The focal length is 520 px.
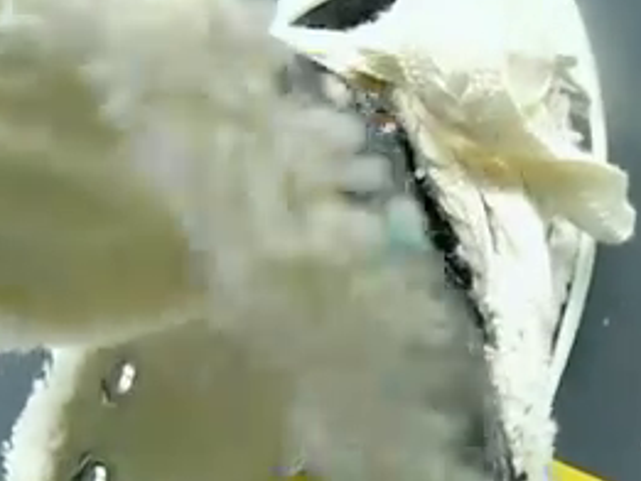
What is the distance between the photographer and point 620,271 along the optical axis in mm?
139

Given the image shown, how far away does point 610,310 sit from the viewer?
13.9 cm

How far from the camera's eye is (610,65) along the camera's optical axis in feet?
0.47

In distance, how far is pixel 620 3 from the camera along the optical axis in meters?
0.14

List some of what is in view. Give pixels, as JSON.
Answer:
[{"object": "shoe", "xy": [399, 192]}]

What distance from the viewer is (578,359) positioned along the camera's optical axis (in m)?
0.14

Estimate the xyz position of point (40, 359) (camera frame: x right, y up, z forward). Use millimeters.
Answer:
(-115, -43, 184)

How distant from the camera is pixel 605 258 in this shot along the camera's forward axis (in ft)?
0.46

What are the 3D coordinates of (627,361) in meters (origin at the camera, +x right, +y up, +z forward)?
(0.093, -0.037, 0.136)

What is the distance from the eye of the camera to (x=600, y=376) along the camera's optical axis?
138 mm

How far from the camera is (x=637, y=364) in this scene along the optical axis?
0.14 meters
